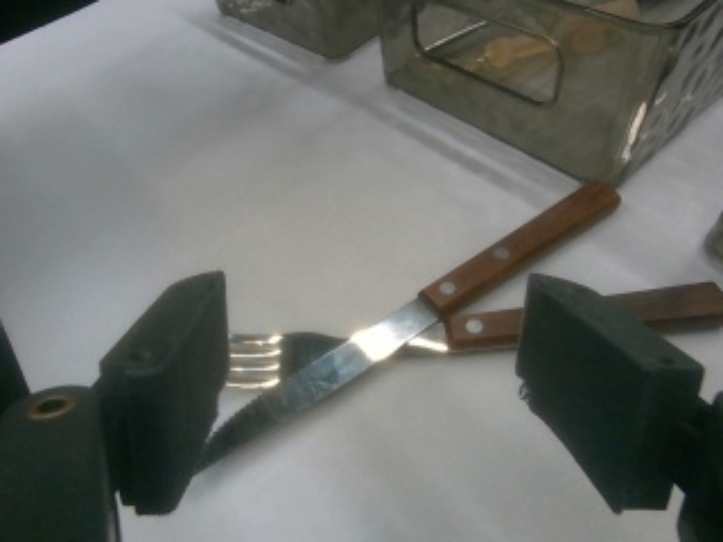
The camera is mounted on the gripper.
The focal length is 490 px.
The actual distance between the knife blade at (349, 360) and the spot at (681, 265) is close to 136 mm.
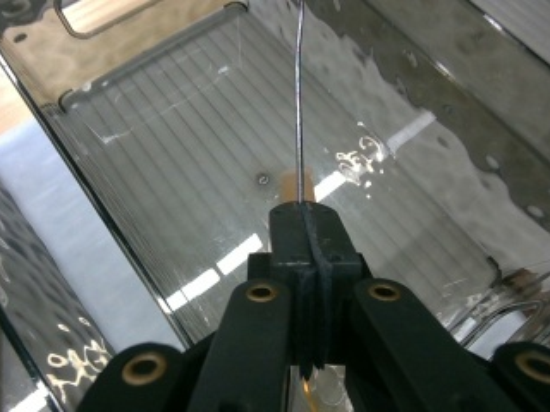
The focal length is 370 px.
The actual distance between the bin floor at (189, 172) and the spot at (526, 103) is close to 180 mm.
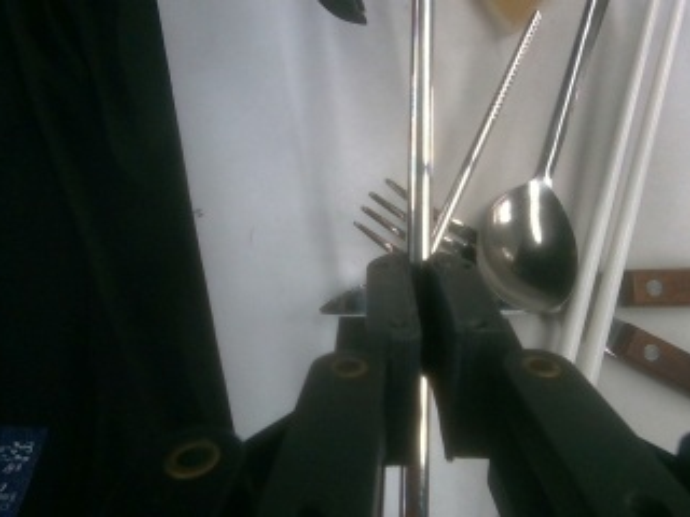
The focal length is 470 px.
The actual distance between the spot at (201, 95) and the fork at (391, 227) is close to 81 mm.
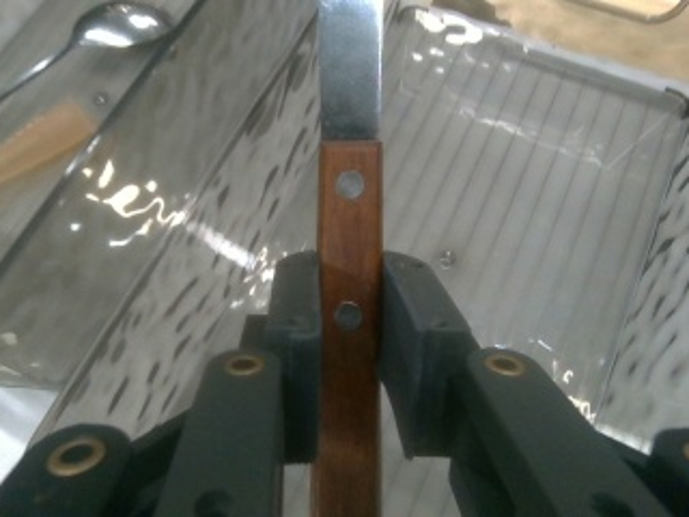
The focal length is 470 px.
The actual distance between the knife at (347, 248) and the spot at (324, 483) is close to 44 mm.
